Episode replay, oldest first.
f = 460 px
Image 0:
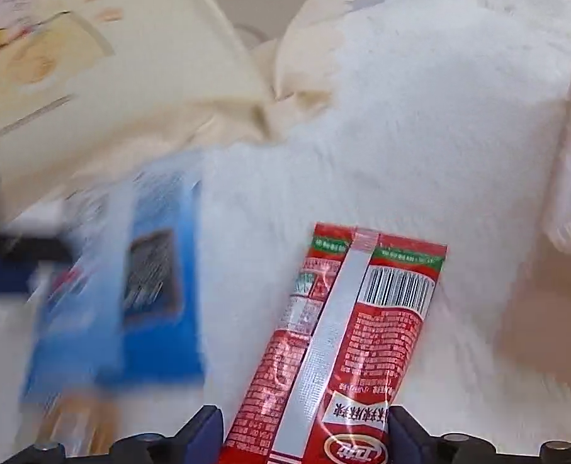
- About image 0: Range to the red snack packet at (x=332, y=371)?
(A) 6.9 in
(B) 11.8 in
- (A)
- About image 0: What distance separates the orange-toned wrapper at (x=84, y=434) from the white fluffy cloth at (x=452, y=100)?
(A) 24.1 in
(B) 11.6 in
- (B)
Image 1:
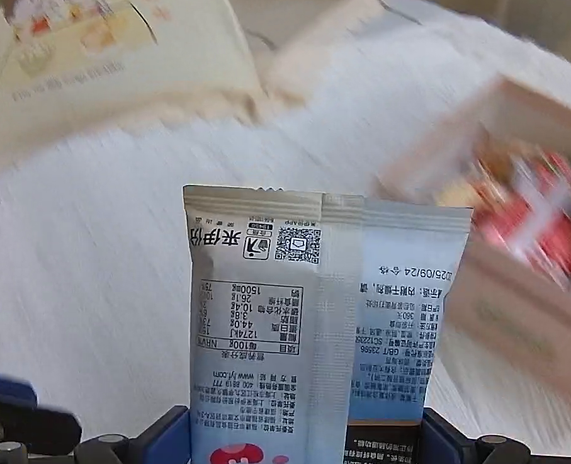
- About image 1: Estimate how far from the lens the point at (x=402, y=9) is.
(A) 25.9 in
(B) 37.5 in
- (A)
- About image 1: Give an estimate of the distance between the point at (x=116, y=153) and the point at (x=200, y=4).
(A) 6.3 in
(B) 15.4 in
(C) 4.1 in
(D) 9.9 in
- (A)
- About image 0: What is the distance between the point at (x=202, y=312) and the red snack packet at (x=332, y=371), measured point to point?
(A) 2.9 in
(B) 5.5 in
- (A)
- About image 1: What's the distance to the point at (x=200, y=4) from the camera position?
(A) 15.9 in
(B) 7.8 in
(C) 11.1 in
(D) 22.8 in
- (A)
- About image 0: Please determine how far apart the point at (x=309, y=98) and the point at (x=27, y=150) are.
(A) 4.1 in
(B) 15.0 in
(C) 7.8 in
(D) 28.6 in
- (C)
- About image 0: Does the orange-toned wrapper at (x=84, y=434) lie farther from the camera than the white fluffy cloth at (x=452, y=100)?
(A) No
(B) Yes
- (A)
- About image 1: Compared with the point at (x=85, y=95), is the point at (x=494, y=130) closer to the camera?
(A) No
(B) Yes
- (B)
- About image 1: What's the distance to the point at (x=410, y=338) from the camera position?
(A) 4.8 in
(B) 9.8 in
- (A)
